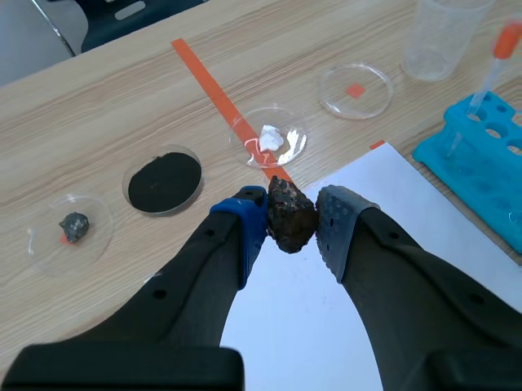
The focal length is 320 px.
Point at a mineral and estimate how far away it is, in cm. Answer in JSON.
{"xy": [289, 219], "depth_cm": 13.9}
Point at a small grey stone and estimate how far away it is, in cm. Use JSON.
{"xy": [72, 225], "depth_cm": 32.3}
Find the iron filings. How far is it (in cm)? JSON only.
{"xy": [165, 179], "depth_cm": 35.7}
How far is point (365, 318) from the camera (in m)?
0.113
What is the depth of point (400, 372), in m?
0.091
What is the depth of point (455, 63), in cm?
38.2
